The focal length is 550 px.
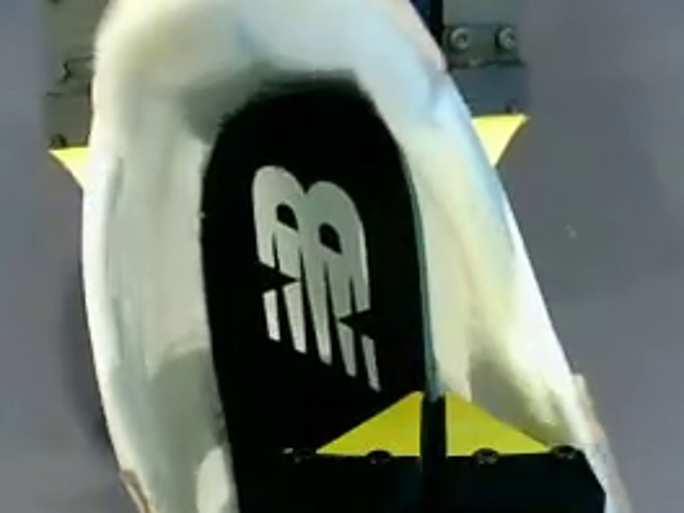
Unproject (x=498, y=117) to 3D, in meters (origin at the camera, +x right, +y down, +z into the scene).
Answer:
(0.037, -0.033, 0.123)

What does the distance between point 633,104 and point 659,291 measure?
7.2cm

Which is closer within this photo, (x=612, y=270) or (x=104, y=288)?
(x=104, y=288)

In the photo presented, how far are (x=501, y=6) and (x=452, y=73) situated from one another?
0.021 m

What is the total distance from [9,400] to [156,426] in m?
0.119

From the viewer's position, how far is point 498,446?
9.4cm

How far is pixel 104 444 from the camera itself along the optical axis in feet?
0.584

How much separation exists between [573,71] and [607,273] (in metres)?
0.075

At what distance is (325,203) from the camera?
139 millimetres

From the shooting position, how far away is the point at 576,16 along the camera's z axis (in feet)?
0.584

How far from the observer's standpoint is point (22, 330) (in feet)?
0.582

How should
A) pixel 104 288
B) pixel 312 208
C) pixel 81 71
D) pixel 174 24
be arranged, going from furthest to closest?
pixel 312 208
pixel 81 71
pixel 104 288
pixel 174 24

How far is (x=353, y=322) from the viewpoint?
0.145 meters

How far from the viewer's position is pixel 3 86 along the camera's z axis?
0.582 feet

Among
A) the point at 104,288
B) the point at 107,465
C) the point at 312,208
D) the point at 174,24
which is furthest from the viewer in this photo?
the point at 107,465

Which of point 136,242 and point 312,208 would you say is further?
point 312,208

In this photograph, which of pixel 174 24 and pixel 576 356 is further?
pixel 576 356

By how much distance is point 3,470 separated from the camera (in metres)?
0.177

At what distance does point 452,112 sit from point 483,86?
4.4cm

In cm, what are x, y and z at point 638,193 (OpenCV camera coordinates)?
(10.8, -2.1, 17.8)

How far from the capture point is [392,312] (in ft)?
0.469

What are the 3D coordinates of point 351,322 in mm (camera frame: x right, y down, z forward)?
(2, 17, 145)

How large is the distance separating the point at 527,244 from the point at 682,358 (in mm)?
80
